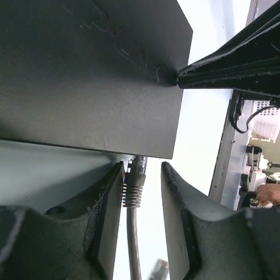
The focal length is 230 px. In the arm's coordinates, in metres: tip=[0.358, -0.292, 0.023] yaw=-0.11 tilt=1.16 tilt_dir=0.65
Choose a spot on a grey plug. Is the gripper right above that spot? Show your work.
Grey plug: pixel (136, 178)
Spot straight below the gripper: (140, 169)
Error right in the image ≈ -0.005 m
Error up in the image ≈ -0.005 m
Image right, in the arm's axes = (cos(yaw), sin(yaw)) = (cos(-0.11), sin(-0.11)) = (0.994, -0.110)
Image up, in the arm's axes = (-sin(yaw), cos(yaw)) = (0.110, 0.994)
Move = error right × image right + error up × image up = -0.005 × (0.994, -0.110) + (-0.005) × (0.110, 0.994) = (-0.006, -0.004) m
Target = tip + move = (0.358, -0.292) + (-0.006, -0.004) = (0.352, -0.296) m
Distance to move = √((-0.006)² + (-0.004)²) = 0.007 m
Lined up (within 0.02 m)? 0.007 < 0.02, so yes
